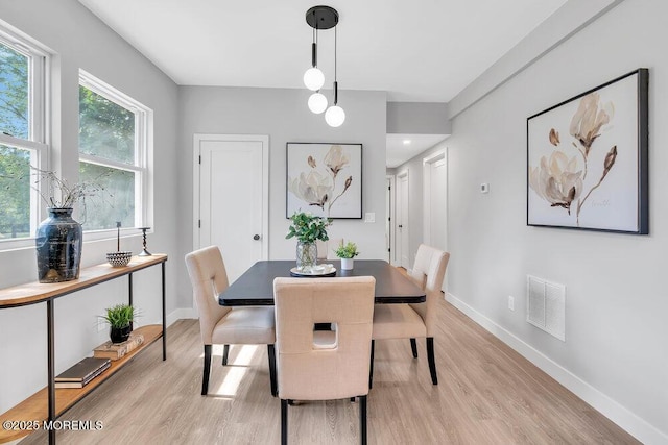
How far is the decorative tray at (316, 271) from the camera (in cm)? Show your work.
Opposite edges: (290, 272), (336, 269)
Actual size: about 30.8 cm
Apparent size = sqrt((336 - 290)^2 + (272 - 269)^2) = 46 px
Focal length: about 330 px
Distance from the camera = focal length * actual size / apparent size = 330 * 30.8 / 46 = 221.0 cm
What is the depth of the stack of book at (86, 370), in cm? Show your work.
Opposite edges: (57, 388), (104, 357)
Actual size: about 33.0 cm
Apparent size = sqrt((104 - 57)^2 + (388 - 357)^2) = 56 px
Distance from the camera = focal length * actual size / apparent size = 330 * 33.0 / 56 = 194.5 cm
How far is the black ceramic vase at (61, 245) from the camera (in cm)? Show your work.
Opposite edges: (58, 207), (58, 282)
Actual size: about 38.0 cm
Apparent size = 282 - 207 = 75 px
Distance from the camera = focal length * actual size / apparent size = 330 * 38.0 / 75 = 167.2 cm
